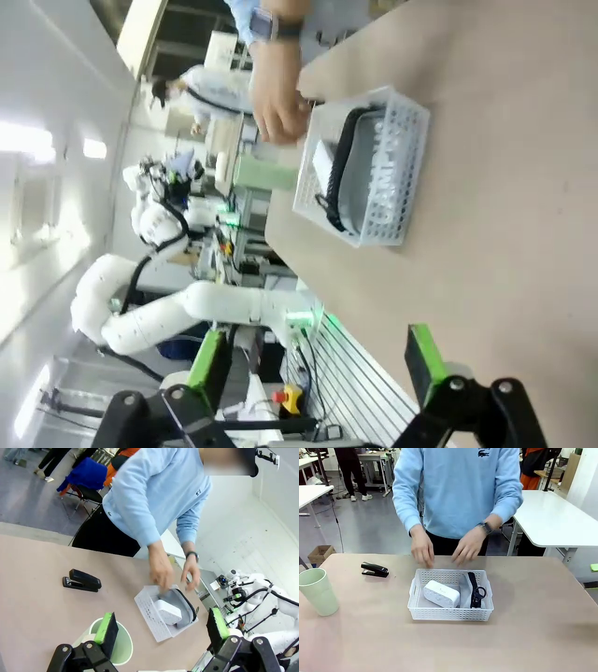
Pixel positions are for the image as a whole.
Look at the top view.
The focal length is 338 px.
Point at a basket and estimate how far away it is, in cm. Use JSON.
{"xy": [398, 168], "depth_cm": 42.0}
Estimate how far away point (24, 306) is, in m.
2.132
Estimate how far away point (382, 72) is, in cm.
55.7
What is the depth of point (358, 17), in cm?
248.2
